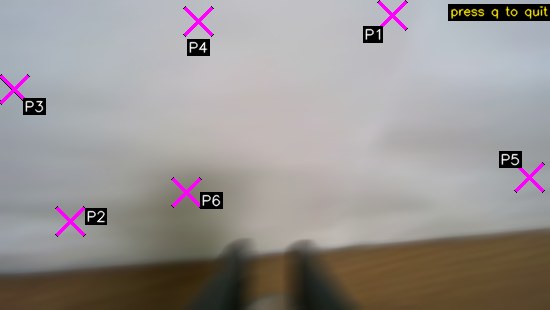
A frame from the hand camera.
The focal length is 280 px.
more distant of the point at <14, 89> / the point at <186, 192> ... point at <186, 192>
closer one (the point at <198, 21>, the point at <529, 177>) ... point at <198, 21>
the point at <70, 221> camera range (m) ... 0.263
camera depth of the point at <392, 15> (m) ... 0.183
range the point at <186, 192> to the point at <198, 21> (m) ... 0.152
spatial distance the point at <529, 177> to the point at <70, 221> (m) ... 0.503
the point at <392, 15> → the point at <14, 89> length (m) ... 0.251
